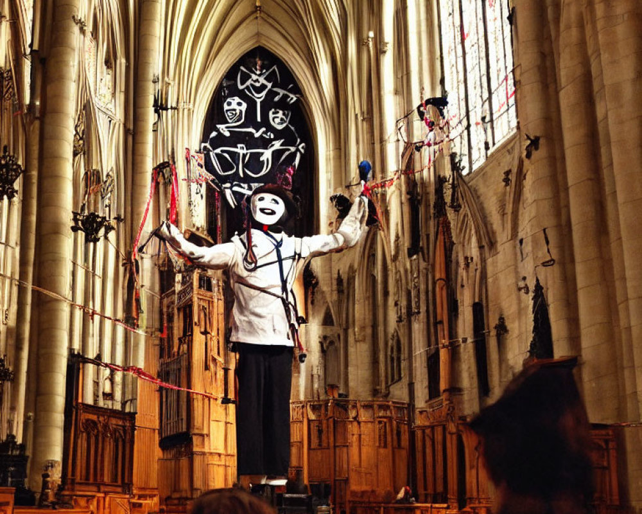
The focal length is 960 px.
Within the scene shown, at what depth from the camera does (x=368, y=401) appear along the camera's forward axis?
61.9 feet

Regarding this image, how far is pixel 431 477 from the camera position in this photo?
16.8 meters

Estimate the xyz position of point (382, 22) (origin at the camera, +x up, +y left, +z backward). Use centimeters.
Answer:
(607, -160, -2478)

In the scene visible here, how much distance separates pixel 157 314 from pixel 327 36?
39.8 ft

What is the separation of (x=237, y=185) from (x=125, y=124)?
10711 mm

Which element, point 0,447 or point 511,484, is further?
point 0,447

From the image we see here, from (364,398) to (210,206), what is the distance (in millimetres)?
11199

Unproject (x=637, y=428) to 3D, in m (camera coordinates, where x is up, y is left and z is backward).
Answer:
(-1.65, -3.04, -9.20)

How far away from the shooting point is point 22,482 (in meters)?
13.4

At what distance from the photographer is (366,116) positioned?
85.6 feet

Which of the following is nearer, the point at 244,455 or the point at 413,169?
the point at 244,455

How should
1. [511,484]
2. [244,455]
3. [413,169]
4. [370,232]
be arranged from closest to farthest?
[511,484], [244,455], [413,169], [370,232]

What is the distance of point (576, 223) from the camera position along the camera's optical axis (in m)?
10.9

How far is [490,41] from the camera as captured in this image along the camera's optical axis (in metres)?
18.3

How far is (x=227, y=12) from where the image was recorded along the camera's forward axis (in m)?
33.3

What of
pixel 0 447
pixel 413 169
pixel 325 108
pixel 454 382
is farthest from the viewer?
pixel 325 108

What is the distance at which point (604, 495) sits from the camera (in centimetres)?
866

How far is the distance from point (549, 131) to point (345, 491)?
955 centimetres

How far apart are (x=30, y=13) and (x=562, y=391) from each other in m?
16.7

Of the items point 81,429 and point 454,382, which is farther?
point 454,382

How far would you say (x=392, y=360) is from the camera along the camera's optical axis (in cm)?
2281

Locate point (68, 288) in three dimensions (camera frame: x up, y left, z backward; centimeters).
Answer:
(-51, 404, -1534)

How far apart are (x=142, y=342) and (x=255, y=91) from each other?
15364 mm
